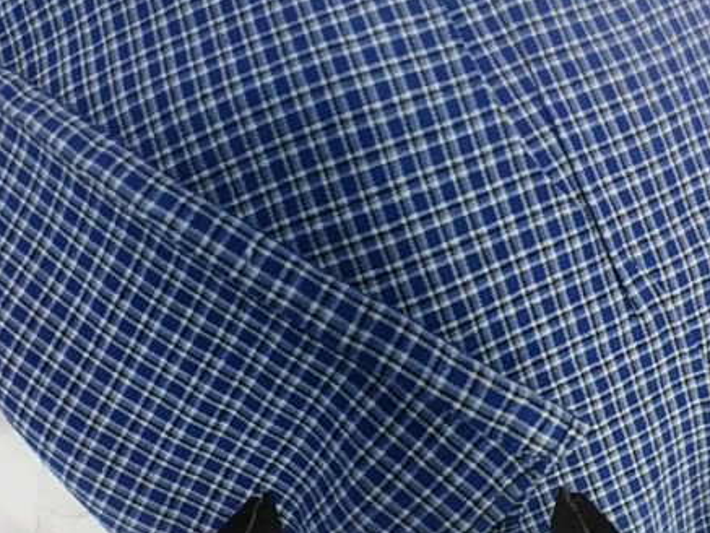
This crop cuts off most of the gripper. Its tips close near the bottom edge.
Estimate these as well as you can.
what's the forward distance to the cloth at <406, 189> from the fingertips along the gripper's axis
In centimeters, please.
The fingertips would come level with the cloth at <406, 189> after a forward move of 5.9 cm.
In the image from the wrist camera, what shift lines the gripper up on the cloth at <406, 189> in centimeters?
For the TCP to aim directly at the cloth at <406, 189>, the required in-plane correction is 0.2 cm to the left and 4.4 cm up.
